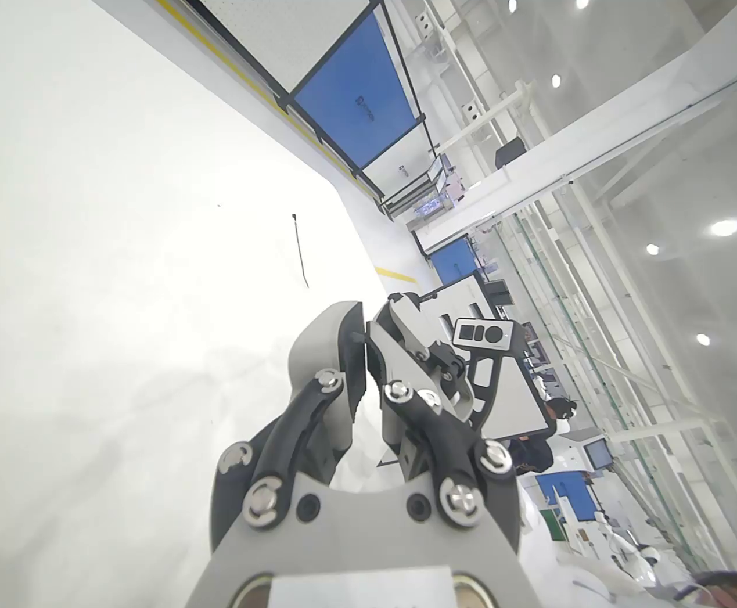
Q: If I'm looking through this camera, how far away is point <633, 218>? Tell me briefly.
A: Close to 364.5 cm.
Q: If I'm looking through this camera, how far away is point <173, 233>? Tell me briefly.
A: Close to 23.5 cm.
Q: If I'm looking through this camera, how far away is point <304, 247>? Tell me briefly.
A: Close to 42.6 cm.
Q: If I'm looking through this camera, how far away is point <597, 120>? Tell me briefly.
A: Close to 284.4 cm.
